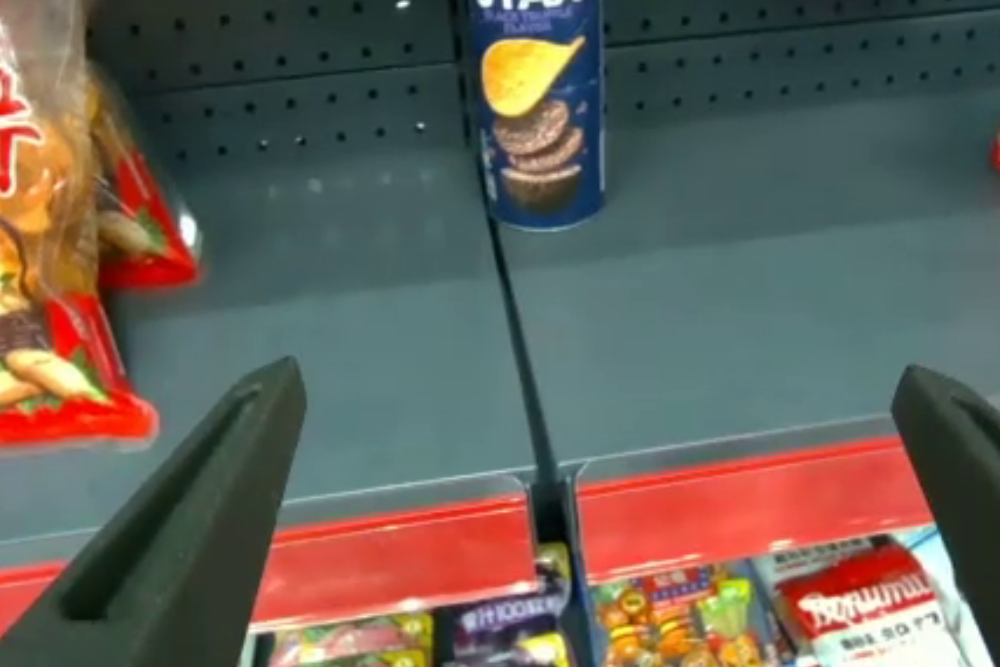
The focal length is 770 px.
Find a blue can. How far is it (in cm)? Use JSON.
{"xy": [537, 106], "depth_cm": 37.4}
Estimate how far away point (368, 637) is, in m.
0.669
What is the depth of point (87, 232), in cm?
34.6
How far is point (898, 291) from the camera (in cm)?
36.9
